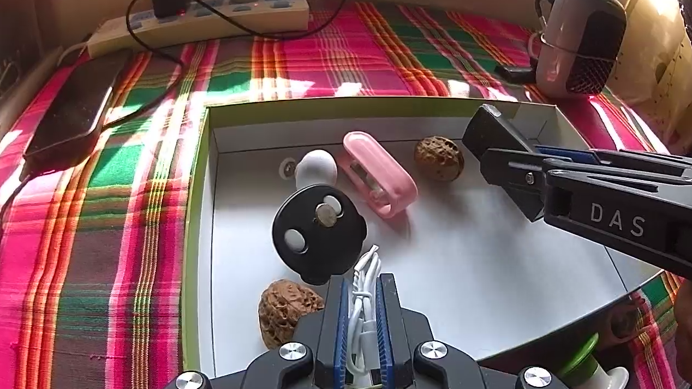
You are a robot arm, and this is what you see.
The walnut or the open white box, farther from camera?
The open white box.
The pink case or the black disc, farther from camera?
The pink case.
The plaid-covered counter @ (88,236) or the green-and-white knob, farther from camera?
The plaid-covered counter.
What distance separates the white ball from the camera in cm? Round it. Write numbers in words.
Sixteen centimetres.
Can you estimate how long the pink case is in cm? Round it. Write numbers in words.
Five centimetres.
